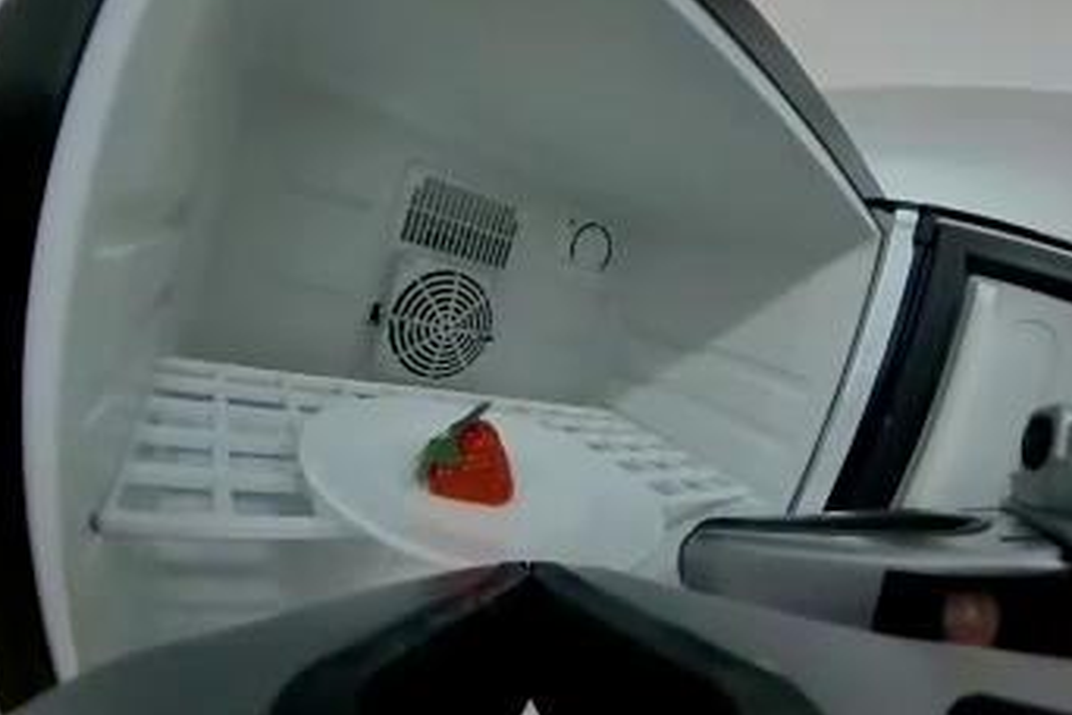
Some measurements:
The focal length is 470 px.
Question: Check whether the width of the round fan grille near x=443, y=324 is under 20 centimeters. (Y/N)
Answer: Y

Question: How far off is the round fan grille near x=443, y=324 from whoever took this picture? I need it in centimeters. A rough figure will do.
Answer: 33 centimeters

